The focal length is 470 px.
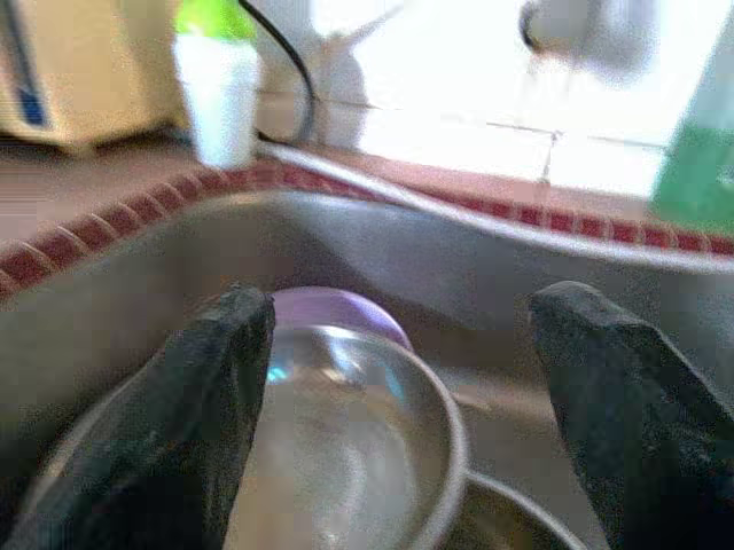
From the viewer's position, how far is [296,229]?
323 mm

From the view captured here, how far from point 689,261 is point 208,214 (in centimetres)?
30.0

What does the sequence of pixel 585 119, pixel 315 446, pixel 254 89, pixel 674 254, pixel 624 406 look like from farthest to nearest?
1. pixel 585 119
2. pixel 254 89
3. pixel 674 254
4. pixel 315 446
5. pixel 624 406

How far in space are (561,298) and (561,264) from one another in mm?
216

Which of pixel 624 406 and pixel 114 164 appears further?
pixel 114 164

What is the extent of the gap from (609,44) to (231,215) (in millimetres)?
289

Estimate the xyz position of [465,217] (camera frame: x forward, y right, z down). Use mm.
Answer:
(295, 64, -32)

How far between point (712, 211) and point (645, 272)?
0.068m

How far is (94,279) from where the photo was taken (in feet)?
0.754

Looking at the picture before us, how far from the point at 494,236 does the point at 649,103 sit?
159 millimetres

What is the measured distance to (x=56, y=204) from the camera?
24.7 centimetres

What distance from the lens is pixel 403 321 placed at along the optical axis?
0.336 metres

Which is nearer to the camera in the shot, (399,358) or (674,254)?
(399,358)

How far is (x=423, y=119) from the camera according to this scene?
1.205 ft

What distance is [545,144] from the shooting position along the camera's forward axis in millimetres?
353

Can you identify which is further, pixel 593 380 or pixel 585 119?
pixel 585 119

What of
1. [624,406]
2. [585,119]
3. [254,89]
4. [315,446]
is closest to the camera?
[624,406]

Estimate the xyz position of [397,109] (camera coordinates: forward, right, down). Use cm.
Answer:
(36.9, 2.6, -12.7)

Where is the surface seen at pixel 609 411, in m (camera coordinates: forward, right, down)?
(0.070, 0.037, 0.022)

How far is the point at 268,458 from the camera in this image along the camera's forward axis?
0.221 m

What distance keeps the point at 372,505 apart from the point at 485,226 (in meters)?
0.175

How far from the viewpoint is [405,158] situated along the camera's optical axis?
0.382 m

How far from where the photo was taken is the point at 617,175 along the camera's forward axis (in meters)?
0.349
